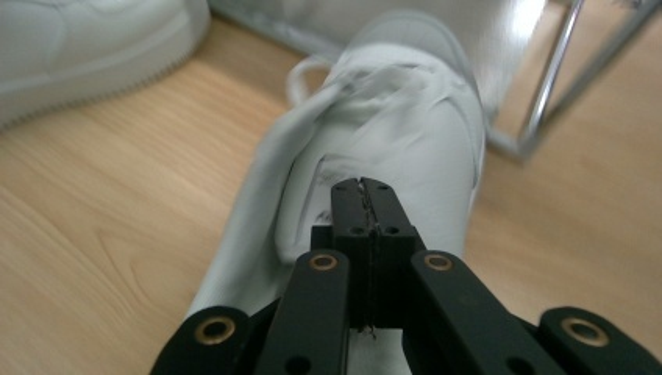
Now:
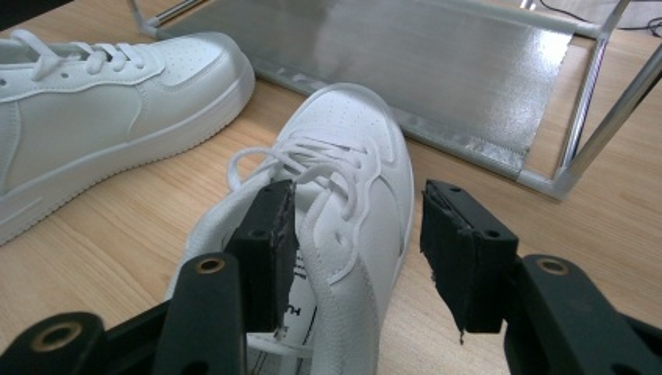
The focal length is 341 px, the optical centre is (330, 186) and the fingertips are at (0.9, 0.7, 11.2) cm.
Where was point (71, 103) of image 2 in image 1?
out of view
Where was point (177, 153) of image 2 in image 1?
[115, 94]
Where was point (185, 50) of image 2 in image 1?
out of view
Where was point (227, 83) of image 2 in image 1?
[174, 13]
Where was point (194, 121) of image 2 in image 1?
[136, 55]
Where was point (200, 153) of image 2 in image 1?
[145, 96]
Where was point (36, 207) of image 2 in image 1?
out of view
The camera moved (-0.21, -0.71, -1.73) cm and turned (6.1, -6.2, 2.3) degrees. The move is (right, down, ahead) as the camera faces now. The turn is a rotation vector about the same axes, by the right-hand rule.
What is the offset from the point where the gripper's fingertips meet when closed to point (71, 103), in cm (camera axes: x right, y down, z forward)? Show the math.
Same point in image 1: out of view, so can't triangulate
Depth by eye ~ 22.2 cm
Right of the camera ~ -17.1 cm
Down from the camera ~ -5.5 cm
From the fingertips = (right, down, depth) - fingertips = (-17.1, -5.5, 22.2) - (0.9, 0.7, 11.2) = (-18.0, -6.2, 11.0) cm
If I closed now, would that point be between the fingertips? no
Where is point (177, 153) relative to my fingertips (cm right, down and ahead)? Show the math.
Same point in image 1: (115, 94)
Lens distortion: small, but the parallax is too slight for a reliable depth
Depth by eye ~ 29.2 cm
Right of the camera = (x - centre x) * depth / focal length = (177 - 330) * 29.2 / 341 = -13.1 cm
Down from the camera = (y - centre y) * depth / focal length = (153 - 186) * 29.2 / 341 = -2.8 cm
From the fingertips = (right, down, depth) - fingertips = (-13.1, -2.8, 29.2) - (0.9, 0.7, 11.2) = (-14.0, -3.5, 18.0) cm
If I closed now, would that point be between the fingertips? no
